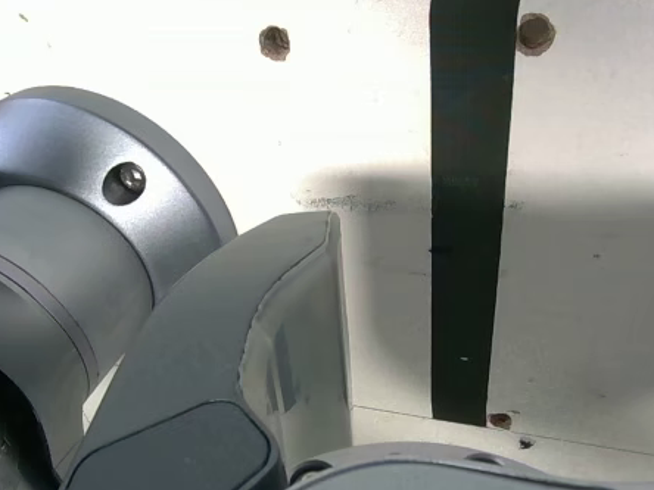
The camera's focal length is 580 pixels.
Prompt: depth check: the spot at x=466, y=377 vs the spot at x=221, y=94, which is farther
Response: I'd go with the spot at x=466, y=377.

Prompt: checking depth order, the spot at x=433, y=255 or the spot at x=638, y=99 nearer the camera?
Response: It looks like the spot at x=638, y=99 is nearer.

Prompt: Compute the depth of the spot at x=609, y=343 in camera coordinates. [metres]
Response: 0.175 meters from the camera.

